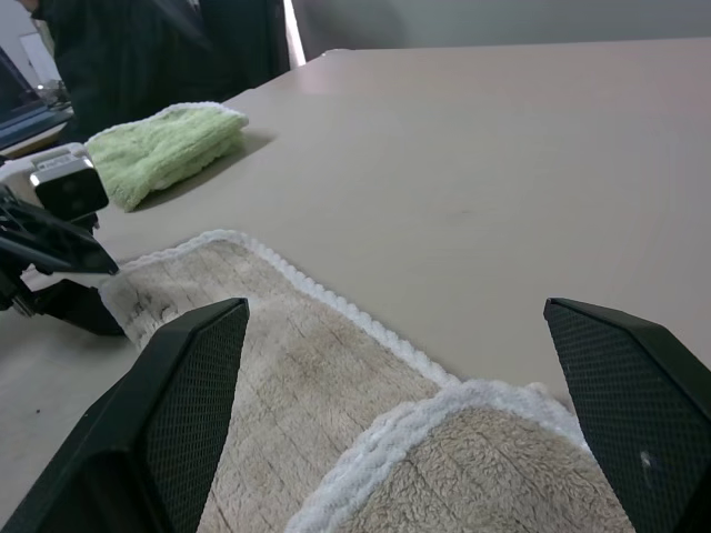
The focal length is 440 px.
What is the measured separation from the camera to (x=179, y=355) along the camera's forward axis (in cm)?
6.9

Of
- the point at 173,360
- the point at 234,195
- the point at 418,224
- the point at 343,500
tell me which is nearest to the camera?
the point at 173,360

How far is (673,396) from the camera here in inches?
2.46

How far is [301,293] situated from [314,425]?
9.1 centimetres

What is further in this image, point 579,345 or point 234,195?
point 234,195

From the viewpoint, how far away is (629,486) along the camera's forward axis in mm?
72

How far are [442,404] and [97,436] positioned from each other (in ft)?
0.42

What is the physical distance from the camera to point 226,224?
345 millimetres

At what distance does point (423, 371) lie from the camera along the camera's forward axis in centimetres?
18.2

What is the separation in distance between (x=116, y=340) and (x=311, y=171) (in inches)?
8.41

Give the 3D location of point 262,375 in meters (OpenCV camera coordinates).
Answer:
(-0.041, 0.051, 0.205)

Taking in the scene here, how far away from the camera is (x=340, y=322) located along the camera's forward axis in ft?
0.72

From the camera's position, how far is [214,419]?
79mm

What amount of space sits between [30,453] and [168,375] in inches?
8.18

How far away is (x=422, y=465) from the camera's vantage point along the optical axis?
5.64 inches

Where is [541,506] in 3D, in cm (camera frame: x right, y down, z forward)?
(5.6, 7.0, 12.7)

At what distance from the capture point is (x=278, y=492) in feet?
0.51

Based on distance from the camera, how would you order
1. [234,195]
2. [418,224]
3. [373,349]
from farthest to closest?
[234,195] > [418,224] > [373,349]

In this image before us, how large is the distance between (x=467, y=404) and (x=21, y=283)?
250 mm

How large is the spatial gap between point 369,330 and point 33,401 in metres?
0.19

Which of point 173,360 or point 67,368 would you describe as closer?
point 173,360

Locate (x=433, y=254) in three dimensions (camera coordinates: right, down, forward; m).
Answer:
(0.048, -0.007, 0.251)

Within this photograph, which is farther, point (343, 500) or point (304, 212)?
point (304, 212)
